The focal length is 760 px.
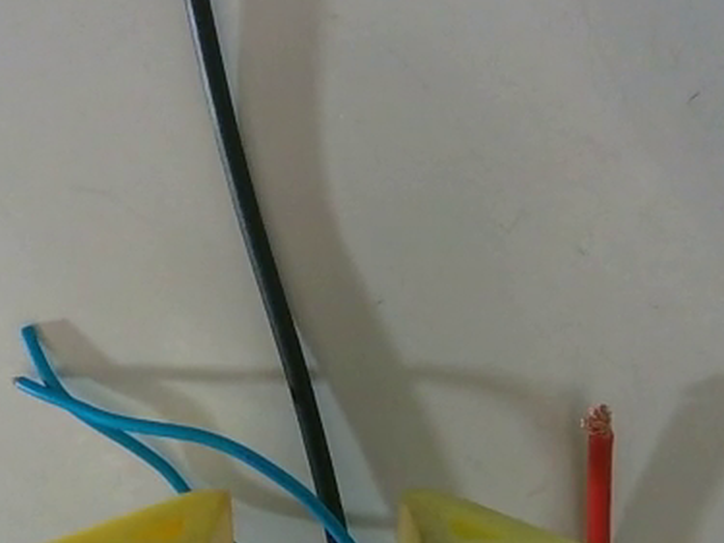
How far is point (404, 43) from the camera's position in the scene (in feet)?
0.325

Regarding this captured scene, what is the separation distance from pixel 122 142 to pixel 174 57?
1.4 centimetres

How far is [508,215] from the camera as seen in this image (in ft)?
0.343

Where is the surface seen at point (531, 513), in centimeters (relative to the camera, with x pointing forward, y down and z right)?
(11.5, 3.6, 2.5)

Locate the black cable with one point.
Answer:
(251, 238)

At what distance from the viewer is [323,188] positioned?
10.3 cm

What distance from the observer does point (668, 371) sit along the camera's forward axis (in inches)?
4.34

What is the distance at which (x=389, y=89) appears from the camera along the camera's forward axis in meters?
0.101

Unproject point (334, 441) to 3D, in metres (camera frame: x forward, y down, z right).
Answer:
(0.112, 0.025, -0.004)

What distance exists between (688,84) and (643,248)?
22 mm

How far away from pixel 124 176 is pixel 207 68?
0.019 metres

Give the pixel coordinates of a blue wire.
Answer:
(136, 441)

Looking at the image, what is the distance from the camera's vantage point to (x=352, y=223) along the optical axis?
4.11 inches

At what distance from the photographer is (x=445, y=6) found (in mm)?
98

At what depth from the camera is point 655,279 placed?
0.107 m

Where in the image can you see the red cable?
(597, 480)
